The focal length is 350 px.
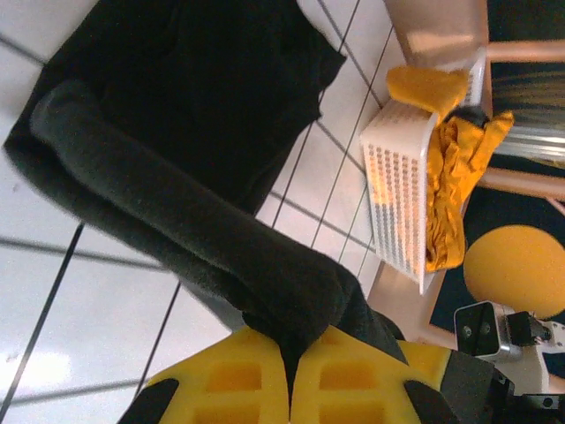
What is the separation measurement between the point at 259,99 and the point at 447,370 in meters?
0.255

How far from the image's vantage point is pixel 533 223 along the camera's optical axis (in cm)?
67.2

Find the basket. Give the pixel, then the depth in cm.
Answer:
(397, 199), 50.6 cm

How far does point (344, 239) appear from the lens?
1.805 feet

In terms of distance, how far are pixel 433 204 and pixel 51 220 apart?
21.71 inches

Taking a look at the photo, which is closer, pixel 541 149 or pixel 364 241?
pixel 364 241

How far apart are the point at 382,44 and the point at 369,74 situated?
5.2cm

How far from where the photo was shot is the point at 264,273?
7.9 cm

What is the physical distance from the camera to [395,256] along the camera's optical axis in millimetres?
605

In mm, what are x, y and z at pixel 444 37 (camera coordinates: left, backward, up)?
(-240, -507, 259)

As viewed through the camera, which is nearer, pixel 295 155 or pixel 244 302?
pixel 244 302

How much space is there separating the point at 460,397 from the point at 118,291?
9.49 inches

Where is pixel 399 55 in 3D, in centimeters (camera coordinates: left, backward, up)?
(-18.3, -53.4, 24.5)

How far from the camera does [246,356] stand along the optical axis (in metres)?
0.073

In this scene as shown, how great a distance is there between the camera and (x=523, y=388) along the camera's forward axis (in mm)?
242

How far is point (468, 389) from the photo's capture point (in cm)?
21.3

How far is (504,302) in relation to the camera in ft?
2.180

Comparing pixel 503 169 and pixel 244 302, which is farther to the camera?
pixel 503 169
